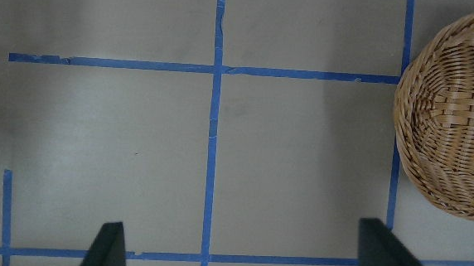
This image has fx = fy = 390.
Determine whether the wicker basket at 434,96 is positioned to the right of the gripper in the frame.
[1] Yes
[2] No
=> 1
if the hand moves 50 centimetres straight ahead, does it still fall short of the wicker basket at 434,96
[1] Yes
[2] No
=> 2
